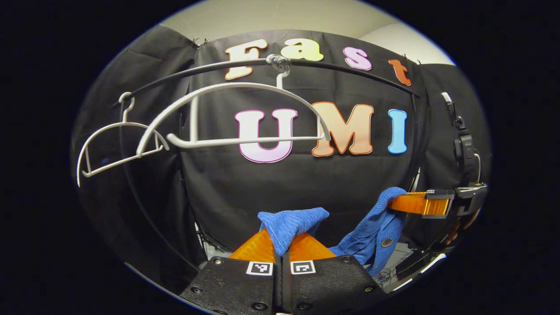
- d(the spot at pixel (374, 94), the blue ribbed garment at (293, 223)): 33.6 in
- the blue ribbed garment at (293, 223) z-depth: 4.6 in
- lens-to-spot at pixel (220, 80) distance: 25.5 in
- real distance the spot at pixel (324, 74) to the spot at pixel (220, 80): 22.6 in
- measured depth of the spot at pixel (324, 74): 23.2 in
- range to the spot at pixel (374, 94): 23.3 in
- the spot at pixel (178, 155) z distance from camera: 25.8 in
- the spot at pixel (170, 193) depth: 22.8 in
